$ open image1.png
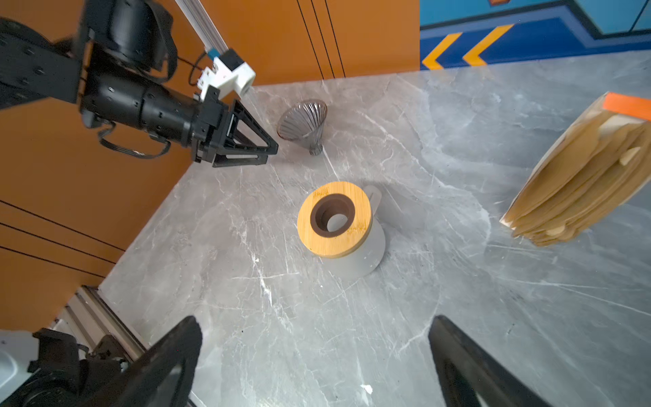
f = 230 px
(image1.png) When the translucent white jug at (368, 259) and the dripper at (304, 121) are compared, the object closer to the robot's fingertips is the translucent white jug.
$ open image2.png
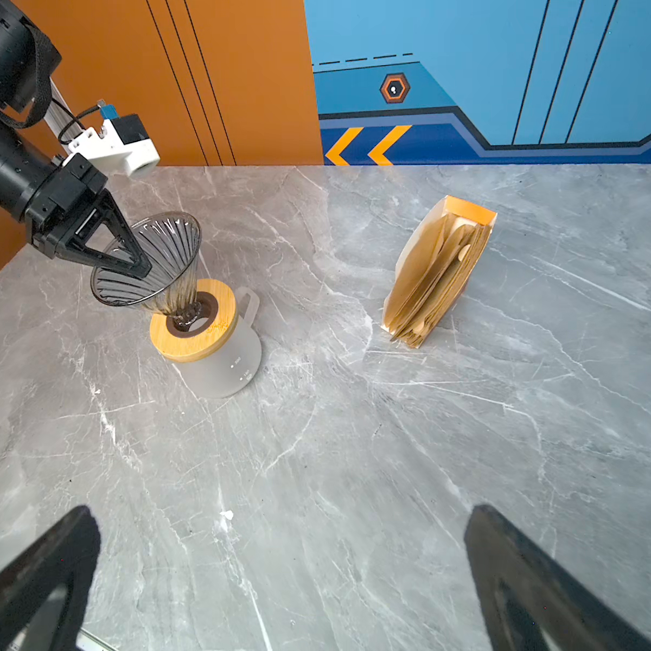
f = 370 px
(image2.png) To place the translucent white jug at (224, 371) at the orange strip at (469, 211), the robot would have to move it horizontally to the right in the image.
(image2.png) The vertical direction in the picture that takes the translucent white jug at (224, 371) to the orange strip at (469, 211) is up.
